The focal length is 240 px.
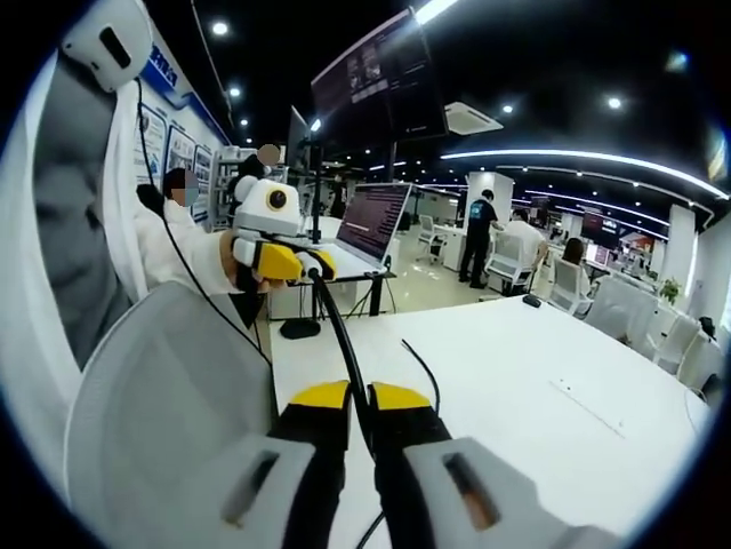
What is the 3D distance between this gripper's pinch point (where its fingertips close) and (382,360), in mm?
397

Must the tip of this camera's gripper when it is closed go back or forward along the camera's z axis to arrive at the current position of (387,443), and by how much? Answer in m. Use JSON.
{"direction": "back", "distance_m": 0.062}

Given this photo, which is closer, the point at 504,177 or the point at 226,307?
the point at 226,307

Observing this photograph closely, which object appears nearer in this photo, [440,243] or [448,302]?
[448,302]

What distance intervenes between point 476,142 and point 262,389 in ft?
17.145

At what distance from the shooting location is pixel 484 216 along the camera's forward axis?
10.180 ft

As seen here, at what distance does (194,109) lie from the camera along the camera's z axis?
1.949 meters

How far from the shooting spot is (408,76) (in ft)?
1.355

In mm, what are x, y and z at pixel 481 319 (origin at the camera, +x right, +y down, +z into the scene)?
(392, 146, 737)

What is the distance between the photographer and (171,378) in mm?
168

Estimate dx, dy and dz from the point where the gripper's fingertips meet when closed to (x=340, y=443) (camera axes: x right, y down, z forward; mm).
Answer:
(-12, -9, -63)

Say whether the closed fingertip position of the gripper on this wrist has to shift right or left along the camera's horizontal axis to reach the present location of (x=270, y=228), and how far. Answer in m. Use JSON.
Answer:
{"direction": "left", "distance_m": 0.103}

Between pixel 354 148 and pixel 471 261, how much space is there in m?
3.358

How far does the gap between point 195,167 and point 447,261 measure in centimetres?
445.0

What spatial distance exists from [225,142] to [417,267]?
432.9cm

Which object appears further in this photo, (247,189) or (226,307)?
(226,307)

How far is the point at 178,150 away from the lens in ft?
6.146

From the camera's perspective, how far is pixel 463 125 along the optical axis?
9.270 ft

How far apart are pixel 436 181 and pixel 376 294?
5409mm

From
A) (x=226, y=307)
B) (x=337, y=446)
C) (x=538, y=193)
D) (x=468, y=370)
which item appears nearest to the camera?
(x=337, y=446)

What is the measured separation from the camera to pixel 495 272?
2.580 m

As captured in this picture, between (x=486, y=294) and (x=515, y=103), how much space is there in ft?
8.935

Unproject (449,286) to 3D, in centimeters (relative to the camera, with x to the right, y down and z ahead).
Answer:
(122.6, 14.9, 335.6)

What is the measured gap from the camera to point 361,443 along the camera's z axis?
294mm

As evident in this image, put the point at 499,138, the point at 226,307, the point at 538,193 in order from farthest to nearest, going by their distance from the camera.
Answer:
the point at 538,193, the point at 499,138, the point at 226,307

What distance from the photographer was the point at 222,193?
3.776 meters

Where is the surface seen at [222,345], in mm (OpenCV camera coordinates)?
(-211, 103, 301)
